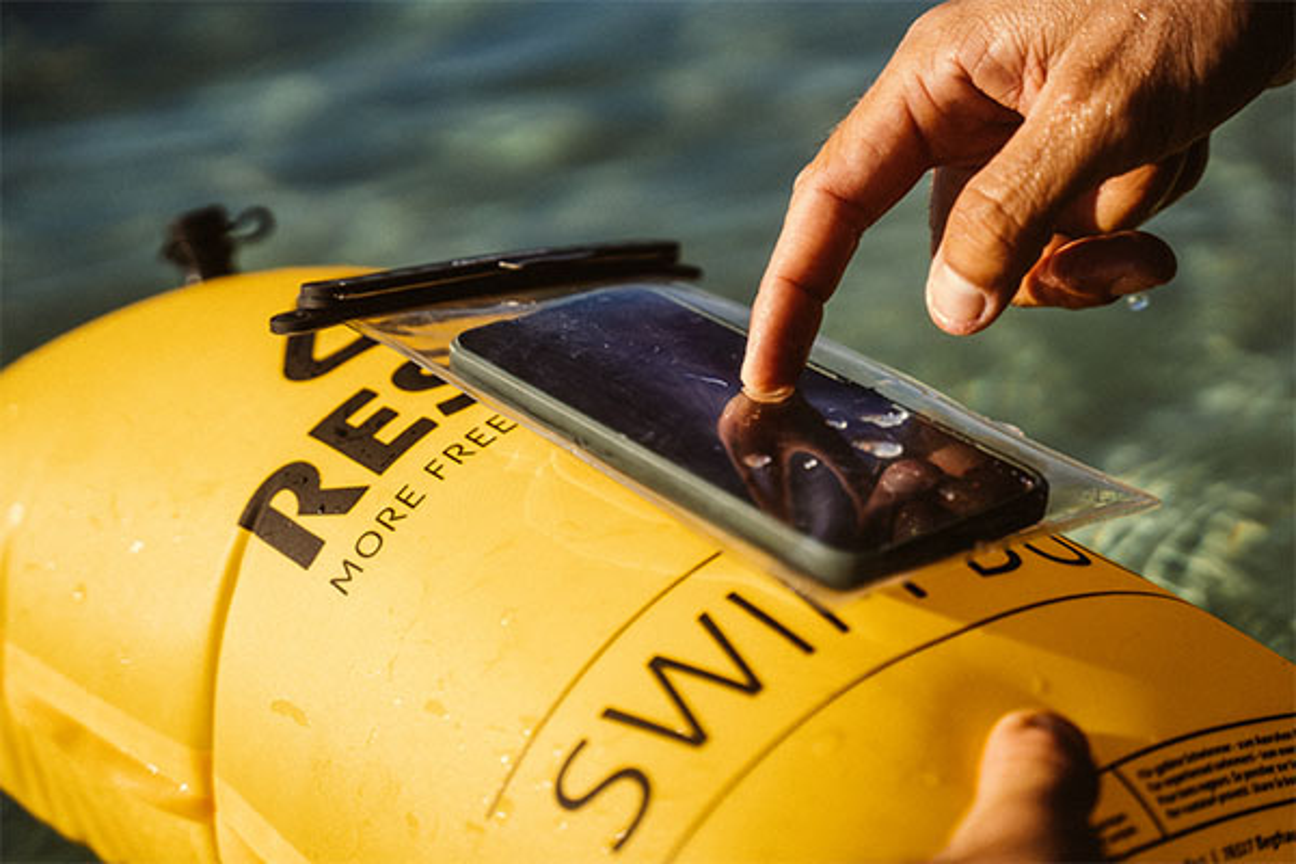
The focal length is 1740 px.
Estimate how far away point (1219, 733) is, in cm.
34.0
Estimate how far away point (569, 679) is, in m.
0.345
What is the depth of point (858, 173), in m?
0.411
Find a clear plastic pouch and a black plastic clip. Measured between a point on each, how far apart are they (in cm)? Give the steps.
Clear plastic pouch: at (696, 417), depth ~ 36.8 cm
Black plastic clip: at (478, 279), depth ~ 43.5 cm
Gap across the image ~ 6.3 cm
Depth gap = 43.5 - 36.8 = 6.7 cm
Total distance = sqrt(gap across the image**2 + depth gap**2) = sqrt(6.3**2 + 6.7**2) = 9.2 cm
